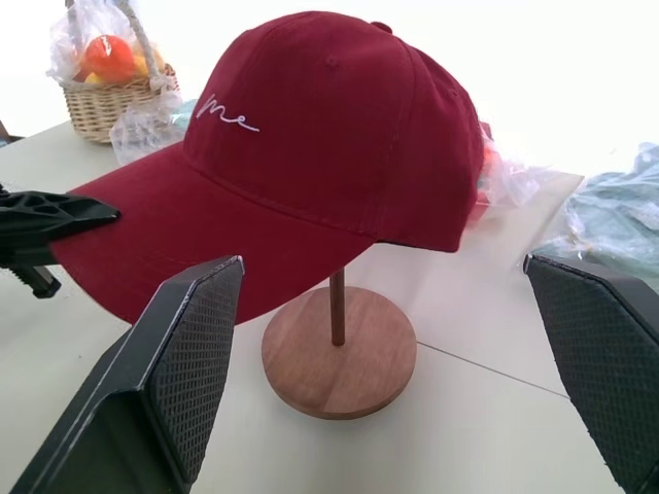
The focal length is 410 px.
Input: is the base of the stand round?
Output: Yes, it's round.
Input: Please tell me the depth of the hat stand at (339, 349) as seen from the camera. In millimeters, please. Don't use digits.
Output: Three hundred fifty-four millimetres
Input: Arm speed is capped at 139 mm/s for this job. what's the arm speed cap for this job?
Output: The arm speed cap is 139 mm/s.
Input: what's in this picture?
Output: A dark red cap is on a wooden stand on a white table, with a black gripper at its brim, a basket of fruit-like items and some clear plastic bags behind.
Input: How far is the wicker basket at (108, 98) from me, looking through this camera? In millimeters, please. Don't use digits.
Output: Six hundred seventy-two millimetres
Input: Point (609, 313) — depth? In millimeters, please. Don't use digits.
Output: Seventy-one millimetres
